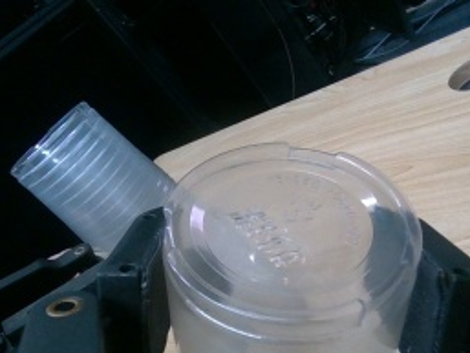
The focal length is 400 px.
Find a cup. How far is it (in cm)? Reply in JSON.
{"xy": [293, 240], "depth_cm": 8.3}
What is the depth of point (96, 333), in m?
0.061
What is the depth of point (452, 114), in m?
0.309
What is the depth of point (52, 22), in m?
1.284
